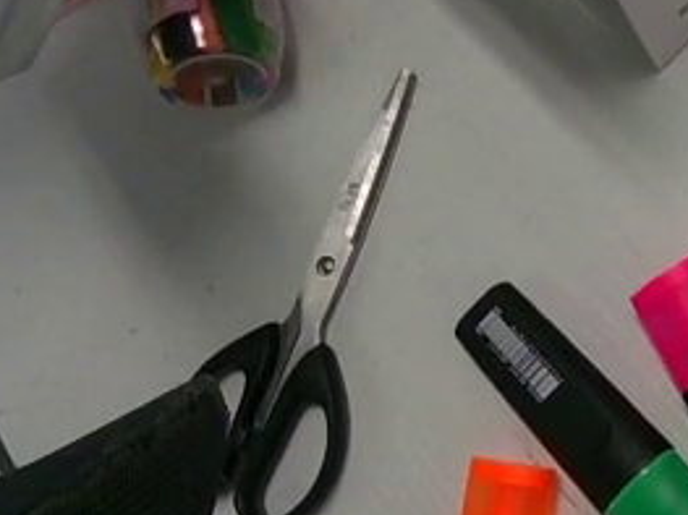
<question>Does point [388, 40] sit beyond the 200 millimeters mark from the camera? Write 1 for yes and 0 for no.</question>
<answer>1</answer>
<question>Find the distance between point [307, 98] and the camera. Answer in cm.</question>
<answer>37.4 centimeters</answer>
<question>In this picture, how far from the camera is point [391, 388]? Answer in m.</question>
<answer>0.330 meters</answer>
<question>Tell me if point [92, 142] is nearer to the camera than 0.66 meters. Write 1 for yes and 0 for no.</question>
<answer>1</answer>
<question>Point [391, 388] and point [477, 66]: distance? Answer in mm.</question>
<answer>110 millimeters</answer>
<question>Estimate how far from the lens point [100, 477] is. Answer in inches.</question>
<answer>4.5 inches</answer>
